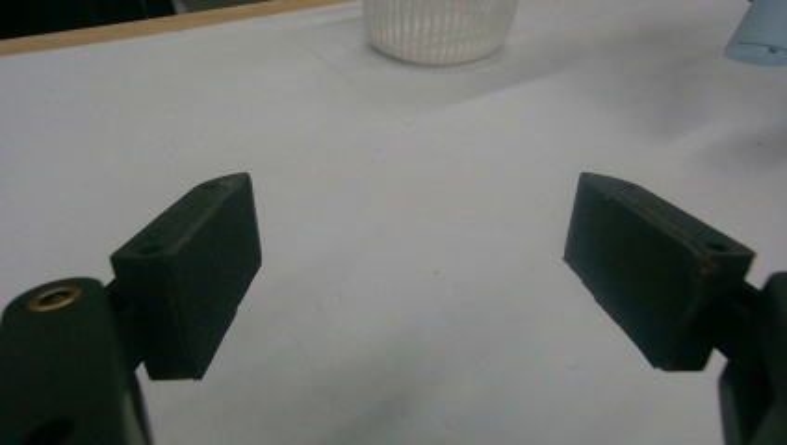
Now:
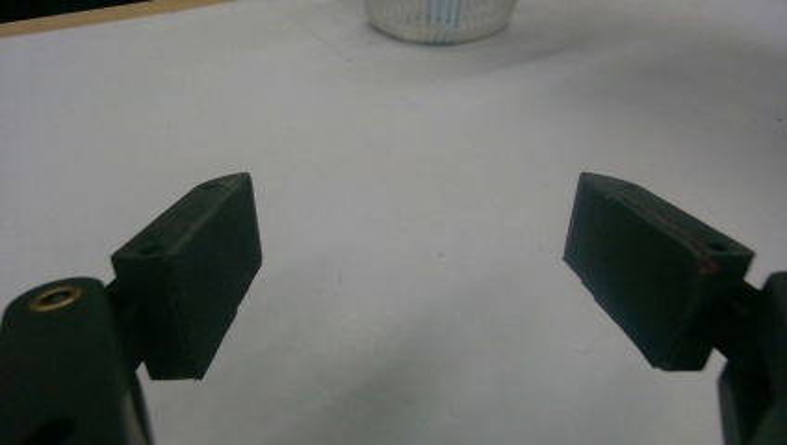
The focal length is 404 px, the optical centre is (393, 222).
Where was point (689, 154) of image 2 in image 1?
[679, 174]
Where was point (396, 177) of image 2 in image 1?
[394, 193]
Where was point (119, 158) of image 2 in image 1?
[124, 172]
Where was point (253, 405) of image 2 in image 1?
[251, 416]
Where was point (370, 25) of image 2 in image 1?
[370, 46]
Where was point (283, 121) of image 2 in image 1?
[284, 138]
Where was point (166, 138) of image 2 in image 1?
[170, 153]
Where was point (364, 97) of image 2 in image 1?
[364, 115]
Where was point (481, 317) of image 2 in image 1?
[476, 332]
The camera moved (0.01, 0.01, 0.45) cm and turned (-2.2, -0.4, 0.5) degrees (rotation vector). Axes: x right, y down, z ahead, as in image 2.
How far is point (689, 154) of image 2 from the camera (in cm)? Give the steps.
Same point in image 1: (679, 174)
Lens distortion: small
With the camera's turn undone = (679, 174) rotated by (2.2, 0.4, -0.5) degrees = (684, 155)
Shift in x = 684 - 689 = -5 px, too small to triangulate
Depth by eye ≈ 22.3 cm
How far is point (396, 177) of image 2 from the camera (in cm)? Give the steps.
Same point in image 1: (394, 193)
Lens distortion: small
With the camera's turn undone = (394, 193) rotated by (2.2, 0.4, -0.5) degrees = (397, 177)
Shift in x = 397 - 396 = 1 px, too small to triangulate
Depth by eye ≈ 20.0 cm
